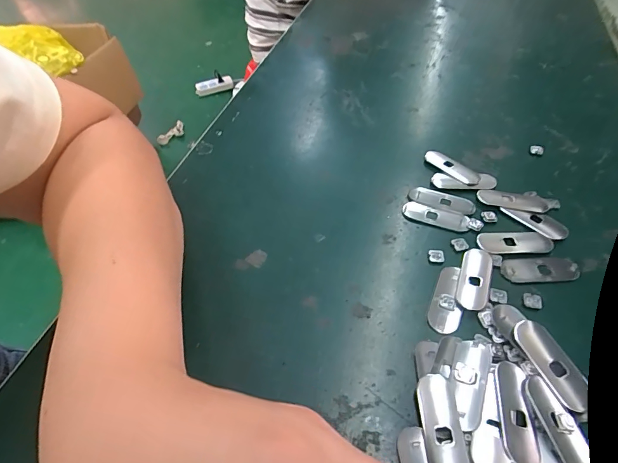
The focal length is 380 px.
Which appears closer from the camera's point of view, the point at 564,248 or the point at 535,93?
the point at 564,248

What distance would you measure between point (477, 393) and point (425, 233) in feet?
0.373

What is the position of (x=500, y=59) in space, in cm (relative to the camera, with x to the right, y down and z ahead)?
(22.5, -20.3, 44.2)

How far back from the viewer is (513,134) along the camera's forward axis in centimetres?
35.0

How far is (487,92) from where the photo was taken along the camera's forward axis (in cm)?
40.3

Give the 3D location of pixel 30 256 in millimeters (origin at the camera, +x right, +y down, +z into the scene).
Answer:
(-879, 79, 1186)

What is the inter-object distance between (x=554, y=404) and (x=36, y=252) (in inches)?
55.54

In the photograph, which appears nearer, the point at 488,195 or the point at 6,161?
the point at 6,161

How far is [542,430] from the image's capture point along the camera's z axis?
0.188 metres

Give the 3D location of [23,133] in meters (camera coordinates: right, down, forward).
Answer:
(-0.155, -0.053, 0.203)

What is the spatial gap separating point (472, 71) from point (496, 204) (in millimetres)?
210

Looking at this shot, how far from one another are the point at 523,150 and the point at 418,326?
0.673 ft

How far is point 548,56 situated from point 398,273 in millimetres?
370

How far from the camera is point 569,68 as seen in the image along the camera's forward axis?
41.8 centimetres

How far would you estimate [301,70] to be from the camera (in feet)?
1.430

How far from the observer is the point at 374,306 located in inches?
9.44

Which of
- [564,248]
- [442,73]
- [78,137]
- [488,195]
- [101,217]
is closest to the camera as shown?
[101,217]

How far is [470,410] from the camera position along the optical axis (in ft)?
0.634

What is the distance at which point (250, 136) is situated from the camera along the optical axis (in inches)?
14.24

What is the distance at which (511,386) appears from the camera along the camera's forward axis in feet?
0.658

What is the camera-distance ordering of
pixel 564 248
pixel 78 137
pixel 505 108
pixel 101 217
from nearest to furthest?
1. pixel 101 217
2. pixel 78 137
3. pixel 564 248
4. pixel 505 108

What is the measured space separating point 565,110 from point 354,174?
0.735ft

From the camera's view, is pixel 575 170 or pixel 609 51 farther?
pixel 609 51
